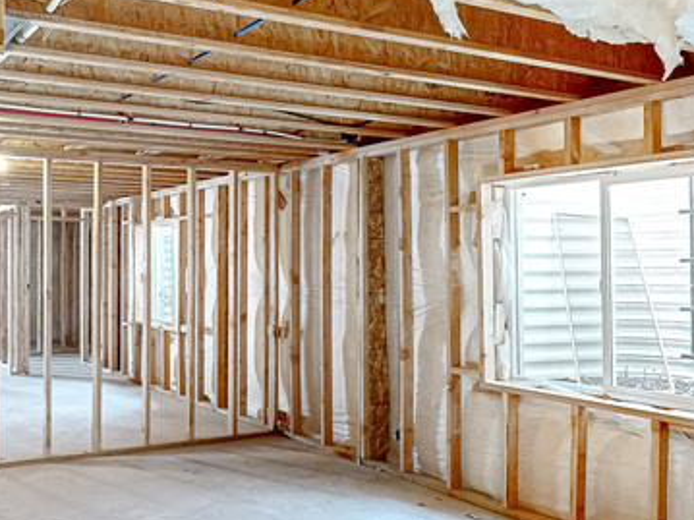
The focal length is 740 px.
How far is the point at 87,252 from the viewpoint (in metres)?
9.88

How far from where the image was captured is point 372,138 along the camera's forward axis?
558cm

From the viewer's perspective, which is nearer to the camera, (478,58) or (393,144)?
(478,58)

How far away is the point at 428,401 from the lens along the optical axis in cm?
522

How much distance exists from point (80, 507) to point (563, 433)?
2.72 metres

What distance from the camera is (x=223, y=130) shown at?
4.95 metres

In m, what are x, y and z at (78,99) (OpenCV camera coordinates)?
(-1.51, -0.90, 3.88)

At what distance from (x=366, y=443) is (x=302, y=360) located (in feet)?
3.19

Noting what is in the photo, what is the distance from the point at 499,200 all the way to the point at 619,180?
2.10ft

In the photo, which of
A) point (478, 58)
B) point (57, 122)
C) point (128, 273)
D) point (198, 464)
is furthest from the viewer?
point (128, 273)

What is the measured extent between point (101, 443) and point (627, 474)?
3.39 metres

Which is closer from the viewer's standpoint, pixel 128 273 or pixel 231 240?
pixel 231 240

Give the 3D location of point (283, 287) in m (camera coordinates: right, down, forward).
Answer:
(-0.61, 0.23, 6.29)

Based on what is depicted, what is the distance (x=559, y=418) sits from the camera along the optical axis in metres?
4.53

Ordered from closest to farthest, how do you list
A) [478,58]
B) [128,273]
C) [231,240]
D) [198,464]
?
1. [478,58]
2. [198,464]
3. [231,240]
4. [128,273]

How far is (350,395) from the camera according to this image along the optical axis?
18.8ft

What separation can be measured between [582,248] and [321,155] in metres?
1.96

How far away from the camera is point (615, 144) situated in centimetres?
429

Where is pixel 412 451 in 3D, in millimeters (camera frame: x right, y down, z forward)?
(347, 1285, 5292)

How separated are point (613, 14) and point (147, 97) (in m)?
2.33

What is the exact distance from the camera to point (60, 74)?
3.35 meters

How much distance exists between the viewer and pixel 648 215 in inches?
211
